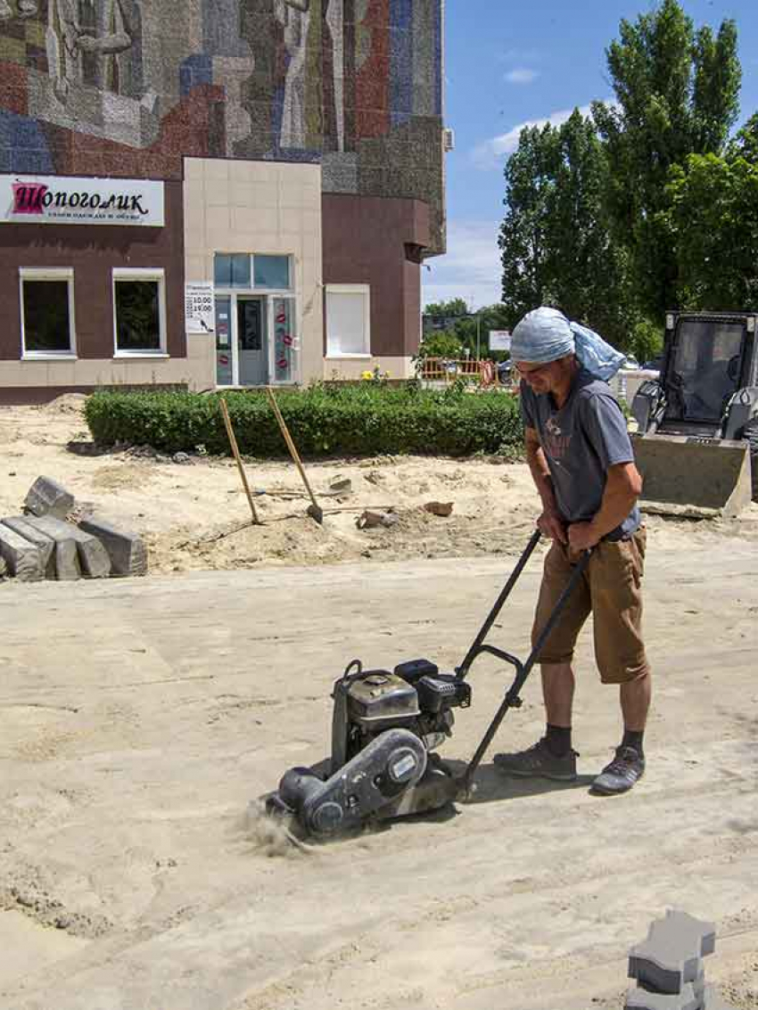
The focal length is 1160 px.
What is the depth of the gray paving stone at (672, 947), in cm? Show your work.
Endpoints: (688, 913), (650, 991)
Real size ≈ 22.6 cm
Size in the image = sqrt((688 - 650)^2 + (991 - 913)^2) = 87 px
Depth = focal length * real size / size in the image = 1160 * 22.6 / 87 = 301.3 cm
